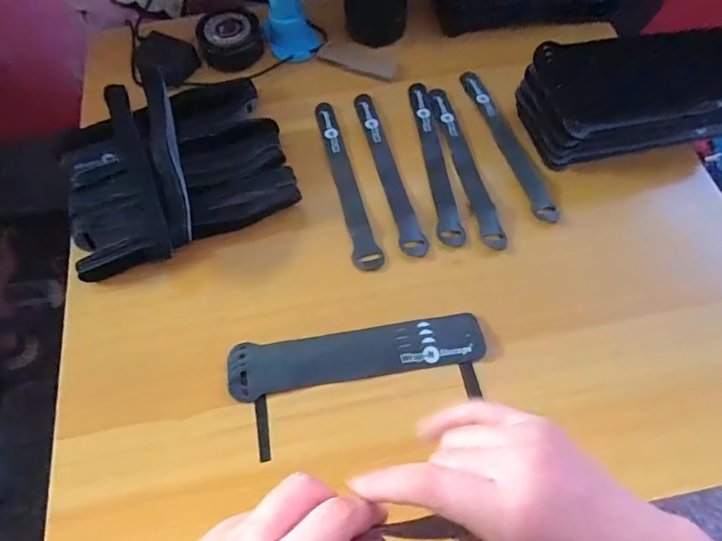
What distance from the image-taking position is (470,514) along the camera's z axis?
20.3 centimetres

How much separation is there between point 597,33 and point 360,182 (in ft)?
1.251

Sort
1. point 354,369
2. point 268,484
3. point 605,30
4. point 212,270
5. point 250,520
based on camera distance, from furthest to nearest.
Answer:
1. point 605,30
2. point 212,270
3. point 354,369
4. point 268,484
5. point 250,520

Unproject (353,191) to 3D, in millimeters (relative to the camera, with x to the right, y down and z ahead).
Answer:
(-8, -77, 473)

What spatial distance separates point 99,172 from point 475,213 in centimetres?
36.2

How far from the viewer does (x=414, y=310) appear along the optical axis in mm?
403

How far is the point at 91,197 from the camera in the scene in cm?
46.3

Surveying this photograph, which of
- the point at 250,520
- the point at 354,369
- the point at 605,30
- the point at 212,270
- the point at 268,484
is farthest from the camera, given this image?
the point at 605,30

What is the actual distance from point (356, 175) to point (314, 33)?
0.753 ft

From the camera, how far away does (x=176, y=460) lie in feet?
1.142

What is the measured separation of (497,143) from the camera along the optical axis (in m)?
0.502

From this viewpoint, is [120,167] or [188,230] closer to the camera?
[188,230]

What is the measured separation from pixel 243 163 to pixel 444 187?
0.647 feet

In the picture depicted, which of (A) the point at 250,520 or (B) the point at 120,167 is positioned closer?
(A) the point at 250,520

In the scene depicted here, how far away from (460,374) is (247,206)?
248 millimetres

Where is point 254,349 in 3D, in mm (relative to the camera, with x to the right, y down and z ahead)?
(-85, 63, 393)

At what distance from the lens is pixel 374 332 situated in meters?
0.395

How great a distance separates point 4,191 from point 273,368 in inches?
29.33

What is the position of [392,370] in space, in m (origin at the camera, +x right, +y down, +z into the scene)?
(0.025, 0.078, 0.383)

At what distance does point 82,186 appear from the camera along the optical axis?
47.0cm

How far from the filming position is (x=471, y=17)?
0.597 metres

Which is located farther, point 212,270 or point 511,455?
point 212,270

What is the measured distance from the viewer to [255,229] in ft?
1.517
